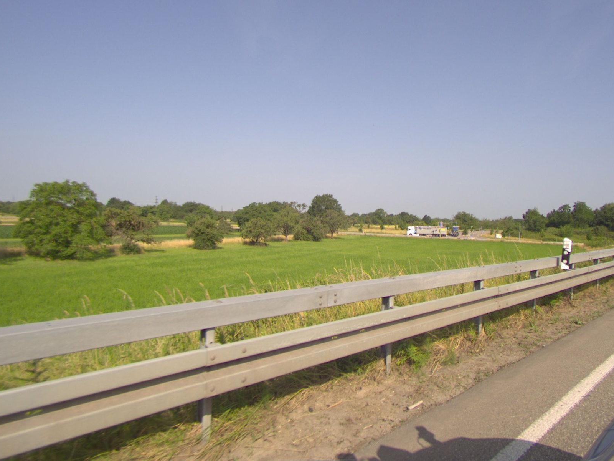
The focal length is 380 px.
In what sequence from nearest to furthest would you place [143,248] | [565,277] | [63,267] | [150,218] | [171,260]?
[565,277] → [63,267] → [171,260] → [150,218] → [143,248]

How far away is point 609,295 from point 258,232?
239 ft

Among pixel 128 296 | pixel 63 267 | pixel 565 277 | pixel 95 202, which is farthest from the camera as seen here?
pixel 95 202

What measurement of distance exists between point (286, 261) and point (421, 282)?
20.6m

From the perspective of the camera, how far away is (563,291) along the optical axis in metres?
6.82

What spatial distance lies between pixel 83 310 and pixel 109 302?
177 cm

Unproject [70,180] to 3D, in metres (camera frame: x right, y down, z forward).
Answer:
(-28.41, -5.75, 47.05)

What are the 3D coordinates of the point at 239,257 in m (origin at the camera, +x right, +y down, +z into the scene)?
(-9.48, 3.61, 54.10)

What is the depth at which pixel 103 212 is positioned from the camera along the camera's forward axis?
5489 centimetres

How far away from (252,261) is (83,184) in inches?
911

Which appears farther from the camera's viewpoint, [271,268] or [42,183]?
[42,183]

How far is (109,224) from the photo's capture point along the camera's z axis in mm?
54624

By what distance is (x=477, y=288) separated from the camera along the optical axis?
888 centimetres

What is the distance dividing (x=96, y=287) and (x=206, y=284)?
7.74m

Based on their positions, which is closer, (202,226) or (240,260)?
(240,260)

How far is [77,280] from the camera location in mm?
30838

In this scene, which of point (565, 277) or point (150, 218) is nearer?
point (565, 277)

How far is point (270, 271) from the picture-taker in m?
40.0

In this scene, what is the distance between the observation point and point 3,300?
23.7 m

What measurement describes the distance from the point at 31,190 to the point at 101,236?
29.5 ft

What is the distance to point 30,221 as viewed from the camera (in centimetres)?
4756

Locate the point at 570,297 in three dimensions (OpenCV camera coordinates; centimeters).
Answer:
(535, 131, 753)

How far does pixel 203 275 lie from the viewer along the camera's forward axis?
36.5m
